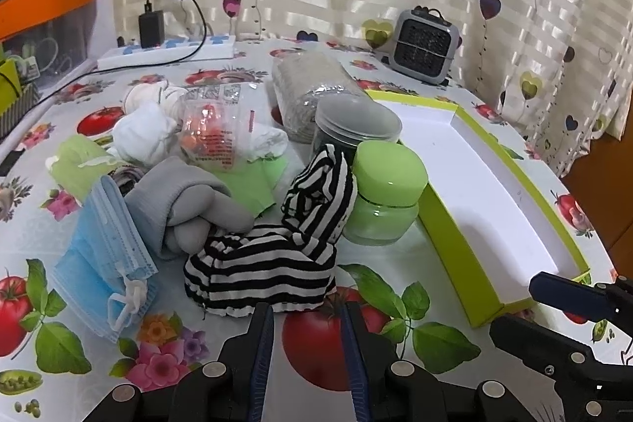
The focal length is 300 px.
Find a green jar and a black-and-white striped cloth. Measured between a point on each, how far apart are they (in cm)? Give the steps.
Green jar: at (391, 174), depth ≈ 17.8 cm
Black-and-white striped cloth: at (284, 266), depth ≈ 16.3 cm
Offset in the image plane ≈ 8.3 cm
Depth offset = 17.8 − 16.3 = 1.5 cm
Straight-line distance = √(offset in the image plane² + depth offset²) = √(8.3² + 1.5²) = 8.4 cm
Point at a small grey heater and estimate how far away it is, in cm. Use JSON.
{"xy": [421, 48], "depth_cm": 44.9}
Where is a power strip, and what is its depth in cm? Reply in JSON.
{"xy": [219, 48], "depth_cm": 42.8}
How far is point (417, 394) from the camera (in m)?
0.066
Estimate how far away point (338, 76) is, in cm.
26.0
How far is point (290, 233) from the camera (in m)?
0.195
